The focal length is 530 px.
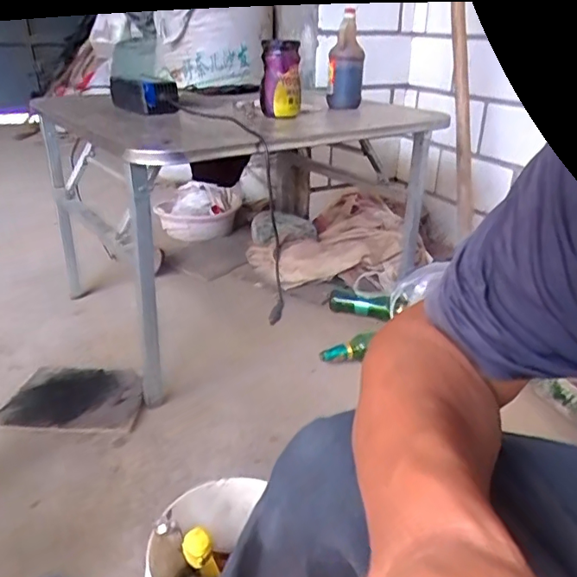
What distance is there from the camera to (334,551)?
32.1 cm

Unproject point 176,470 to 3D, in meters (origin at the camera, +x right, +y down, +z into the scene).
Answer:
(-0.205, 0.334, 0.982)

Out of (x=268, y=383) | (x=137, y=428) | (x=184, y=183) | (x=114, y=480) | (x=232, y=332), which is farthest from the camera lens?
(x=184, y=183)

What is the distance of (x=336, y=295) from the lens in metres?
1.500

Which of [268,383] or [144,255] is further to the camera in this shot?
[268,383]

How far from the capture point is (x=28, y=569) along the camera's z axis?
793 mm

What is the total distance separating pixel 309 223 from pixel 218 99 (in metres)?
0.625

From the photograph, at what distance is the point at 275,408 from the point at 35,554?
510 mm

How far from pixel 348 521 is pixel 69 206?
120.4 cm

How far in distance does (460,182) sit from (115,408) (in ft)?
3.169

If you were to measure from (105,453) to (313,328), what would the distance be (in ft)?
2.034

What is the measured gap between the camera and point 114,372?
1214 mm

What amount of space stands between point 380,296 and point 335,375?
0.332 metres

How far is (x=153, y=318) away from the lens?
42.73 inches

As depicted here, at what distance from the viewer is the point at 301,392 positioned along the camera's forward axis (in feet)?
3.907

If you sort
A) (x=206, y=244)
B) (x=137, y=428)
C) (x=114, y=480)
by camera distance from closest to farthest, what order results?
(x=114, y=480)
(x=137, y=428)
(x=206, y=244)

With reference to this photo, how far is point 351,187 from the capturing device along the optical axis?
176.9 centimetres

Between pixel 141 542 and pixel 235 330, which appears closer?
pixel 141 542

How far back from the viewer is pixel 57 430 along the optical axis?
1.053 m

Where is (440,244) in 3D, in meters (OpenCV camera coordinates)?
(0.503, -0.147, 1.764)

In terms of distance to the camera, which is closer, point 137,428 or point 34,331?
point 137,428

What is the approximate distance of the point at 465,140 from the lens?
1.319 meters

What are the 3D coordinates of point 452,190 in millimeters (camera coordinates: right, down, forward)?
(504, -302, 1647)
